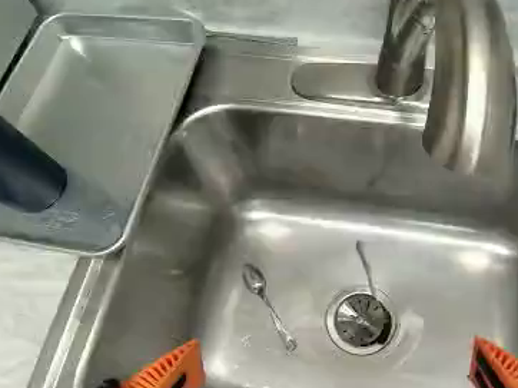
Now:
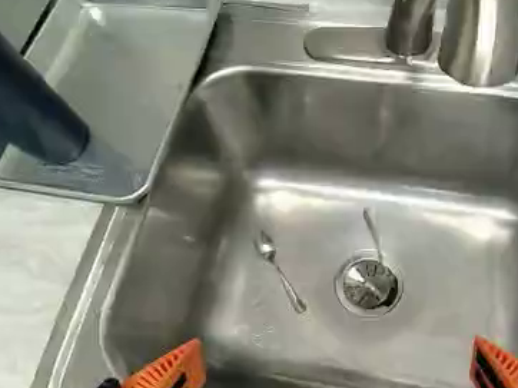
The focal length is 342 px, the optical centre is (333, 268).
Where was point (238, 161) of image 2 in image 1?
[224, 193]
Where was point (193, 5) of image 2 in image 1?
[177, 38]
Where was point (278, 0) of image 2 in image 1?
[264, 33]
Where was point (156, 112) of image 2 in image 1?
[137, 154]
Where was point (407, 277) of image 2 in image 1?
[401, 312]
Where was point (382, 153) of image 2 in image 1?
[375, 187]
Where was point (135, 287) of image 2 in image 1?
[113, 341]
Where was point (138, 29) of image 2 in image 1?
[119, 63]
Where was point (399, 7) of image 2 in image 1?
[389, 50]
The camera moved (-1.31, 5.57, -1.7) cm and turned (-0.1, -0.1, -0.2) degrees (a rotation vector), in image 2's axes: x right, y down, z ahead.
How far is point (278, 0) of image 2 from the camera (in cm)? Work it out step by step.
Match in image 1: (264, 33)
Lens distortion: small
Without the rotation = (264, 33) rotated by (0.1, 0.1, 0.2) degrees = (265, 32)
Parallax in y = 32 - 0 = 32 px
Pixels from centre = 32 - 268 = -236 px
Depth = (focal length · move down - pixels from centre · move ahead) / parallax = (342 · 5.57 - (-236) · (-1.7)) / 32 = (1904.94 - 401.2) / 32 = 1503.74 / 32 = 47.0 cm
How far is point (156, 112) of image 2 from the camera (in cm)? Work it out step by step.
Match in image 1: (137, 154)
Lens distortion: small
Without the rotation = (137, 154) rotated by (0.1, 0.1, 0.2) degrees = (138, 153)
Parallax in y = 153 - 112 = 41 px
Pixels from centre = 153 - 268 = -115 px
Depth = (focal length · move down - pixels from centre · move ahead) / parallax = (342 · 5.57 - (-115) · (-1.7)) / 41 = (1904.94 - 195.5) / 41 = 1709.44 / 41 = 41.7 cm
